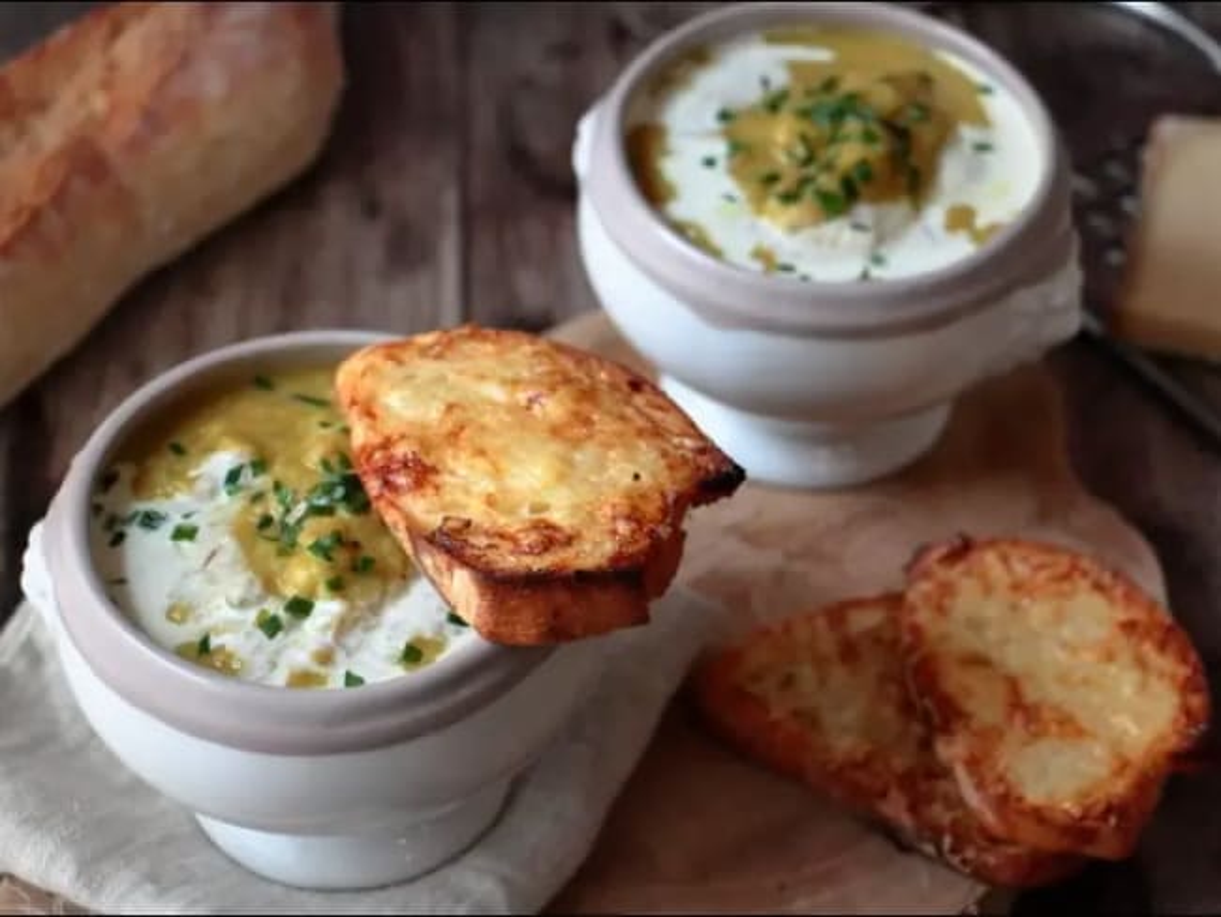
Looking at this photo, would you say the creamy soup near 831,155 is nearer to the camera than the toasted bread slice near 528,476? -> No
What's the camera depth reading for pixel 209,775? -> 0.632m
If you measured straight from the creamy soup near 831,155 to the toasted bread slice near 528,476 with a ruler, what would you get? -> 0.165m
